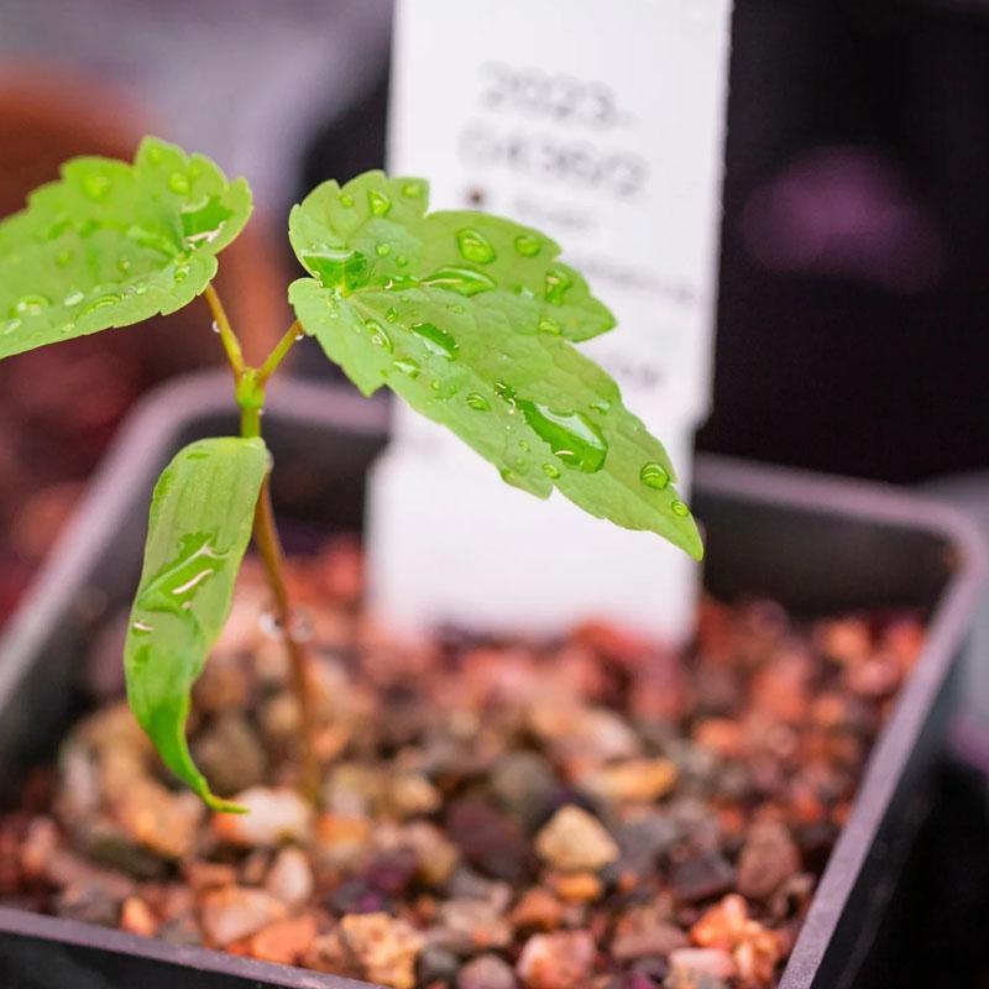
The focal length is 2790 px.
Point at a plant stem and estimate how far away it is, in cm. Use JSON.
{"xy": [272, 543], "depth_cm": 23.4}
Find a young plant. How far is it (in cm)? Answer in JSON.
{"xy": [361, 310], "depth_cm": 21.3}
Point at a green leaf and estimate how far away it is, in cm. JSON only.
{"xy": [71, 262], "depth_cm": 22.7}
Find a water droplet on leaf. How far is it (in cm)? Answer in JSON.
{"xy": [568, 437], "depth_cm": 21.1}
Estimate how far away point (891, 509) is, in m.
0.272
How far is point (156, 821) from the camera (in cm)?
25.2
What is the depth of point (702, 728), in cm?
26.5
